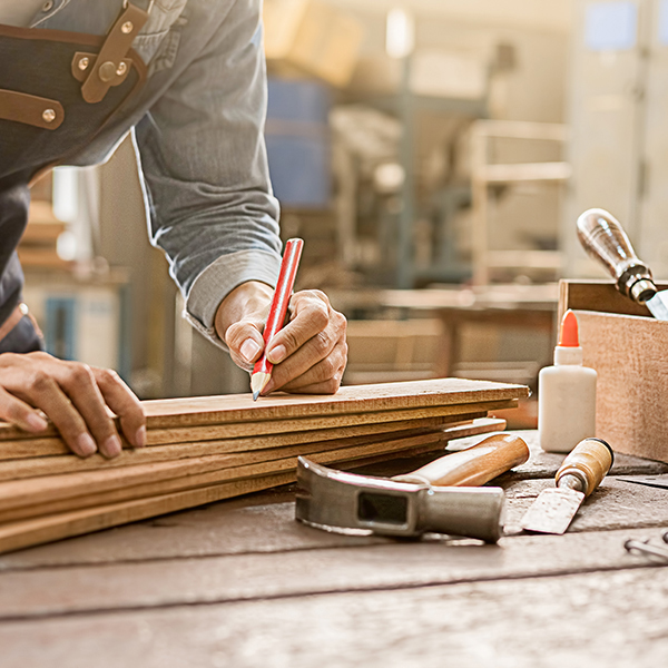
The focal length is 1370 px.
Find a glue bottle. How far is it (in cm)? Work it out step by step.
Location: (566, 394)
Edges: (562, 451), (571, 311)
Apparent span = sqrt((571 - 562)^2 + (451 - 311)^2) = 140 px
Real span: about 12.5 cm
Distance = focal length * real span / apparent span = 1370 * 12.5 / 140 = 122.3 cm
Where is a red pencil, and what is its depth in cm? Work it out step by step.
Location: (277, 312)
Edges: (254, 400), (296, 239)
Apparent span = sqrt((296 - 254)^2 + (400 - 239)^2) = 166 px
Real span: about 14.1 cm
Distance = focal length * real span / apparent span = 1370 * 14.1 / 166 = 116.4 cm
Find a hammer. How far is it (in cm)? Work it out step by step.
Location: (414, 494)
Edges: (296, 508), (528, 457)
Apparent span = sqrt((528 - 296)^2 + (508 - 457)^2) = 238 px
Real span: about 16.2 cm
Distance = focal length * real span / apparent span = 1370 * 16.2 / 238 = 93.3 cm
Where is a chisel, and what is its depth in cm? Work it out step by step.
Location: (570, 488)
Edges: (536, 531), (605, 441)
Apparent span = sqrt((605 - 536)^2 + (531 - 441)^2) = 113 px
Real span: about 8.6 cm
Distance = focal length * real span / apparent span = 1370 * 8.6 / 113 = 104.3 cm
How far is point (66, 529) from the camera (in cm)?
91.2
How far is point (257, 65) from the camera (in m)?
1.42
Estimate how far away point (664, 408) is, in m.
1.19
